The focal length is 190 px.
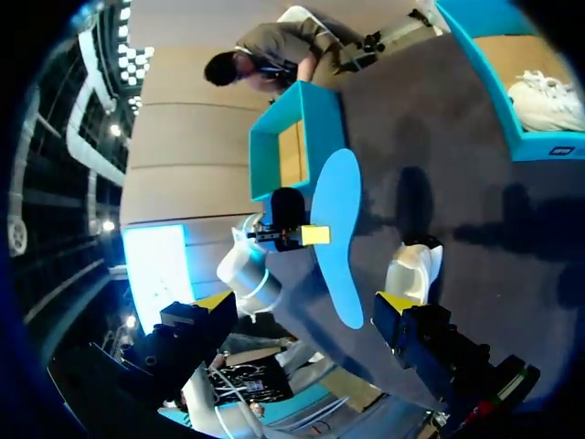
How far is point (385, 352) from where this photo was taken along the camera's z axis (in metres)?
0.424

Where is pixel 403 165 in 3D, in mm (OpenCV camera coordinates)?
(216, -132, 371)

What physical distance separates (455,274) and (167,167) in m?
2.349

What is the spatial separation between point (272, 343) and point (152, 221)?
6.960 feet

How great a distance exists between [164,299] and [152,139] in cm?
169.6

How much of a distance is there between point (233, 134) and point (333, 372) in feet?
10.368

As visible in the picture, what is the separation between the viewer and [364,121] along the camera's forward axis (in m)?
0.435

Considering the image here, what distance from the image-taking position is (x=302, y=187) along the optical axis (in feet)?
1.567

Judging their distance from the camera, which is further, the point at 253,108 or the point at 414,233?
the point at 253,108

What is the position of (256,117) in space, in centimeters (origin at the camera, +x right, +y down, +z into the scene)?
(-65.4, -142.9, 222.0)

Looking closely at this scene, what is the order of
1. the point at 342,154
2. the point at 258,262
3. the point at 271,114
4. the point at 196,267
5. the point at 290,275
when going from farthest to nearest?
the point at 196,267 → the point at 290,275 → the point at 271,114 → the point at 258,262 → the point at 342,154

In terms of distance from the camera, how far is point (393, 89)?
346 millimetres

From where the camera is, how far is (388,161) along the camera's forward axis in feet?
1.310

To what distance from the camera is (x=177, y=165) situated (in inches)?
67.19

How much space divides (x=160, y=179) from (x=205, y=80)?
52.23 inches

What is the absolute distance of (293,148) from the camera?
0.693m

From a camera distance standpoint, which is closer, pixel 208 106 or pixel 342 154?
pixel 342 154

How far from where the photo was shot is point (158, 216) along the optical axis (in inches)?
56.95

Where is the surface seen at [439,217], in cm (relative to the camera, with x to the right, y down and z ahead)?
(26.6, -1.5, 31.7)

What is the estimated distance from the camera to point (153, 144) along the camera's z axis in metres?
1.493

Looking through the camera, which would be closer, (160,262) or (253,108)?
(160,262)

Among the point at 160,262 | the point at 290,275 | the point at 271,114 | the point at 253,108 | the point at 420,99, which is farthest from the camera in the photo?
the point at 253,108

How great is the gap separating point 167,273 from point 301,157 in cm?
159.8
